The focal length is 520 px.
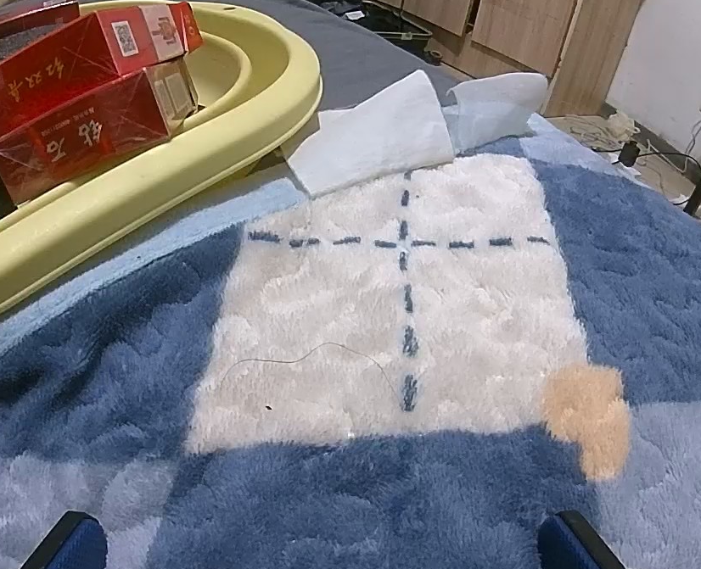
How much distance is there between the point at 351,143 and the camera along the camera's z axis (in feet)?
0.616

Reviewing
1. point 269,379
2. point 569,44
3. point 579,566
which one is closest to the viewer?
point 579,566

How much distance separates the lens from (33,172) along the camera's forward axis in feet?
0.456

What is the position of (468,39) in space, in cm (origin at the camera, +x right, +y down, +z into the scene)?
(40.8, -85.5, 164.4)

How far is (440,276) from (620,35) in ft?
6.007

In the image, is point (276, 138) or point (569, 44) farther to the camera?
point (569, 44)

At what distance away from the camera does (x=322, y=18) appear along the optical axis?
353 mm

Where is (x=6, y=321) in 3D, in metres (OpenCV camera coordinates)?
(-0.089, 0.007, 0.115)

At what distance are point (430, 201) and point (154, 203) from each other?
95mm

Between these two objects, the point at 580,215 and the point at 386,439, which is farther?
the point at 580,215

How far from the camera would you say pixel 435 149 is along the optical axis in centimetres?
20.2

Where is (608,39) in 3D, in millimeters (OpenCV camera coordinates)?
(860, -853, 1477)

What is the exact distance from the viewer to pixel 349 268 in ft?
0.508

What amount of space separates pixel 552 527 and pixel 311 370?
67 millimetres

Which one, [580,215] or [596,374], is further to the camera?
[580,215]

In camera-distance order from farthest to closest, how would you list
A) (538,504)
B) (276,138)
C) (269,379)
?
(276,138) > (269,379) > (538,504)

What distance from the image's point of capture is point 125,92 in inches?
5.41

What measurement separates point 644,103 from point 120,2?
183.8 centimetres

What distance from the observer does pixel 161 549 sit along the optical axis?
93 millimetres

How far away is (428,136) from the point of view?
0.662 ft

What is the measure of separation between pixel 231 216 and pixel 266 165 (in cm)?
2.8

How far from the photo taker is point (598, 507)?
0.104m

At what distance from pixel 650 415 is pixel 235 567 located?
11.2cm
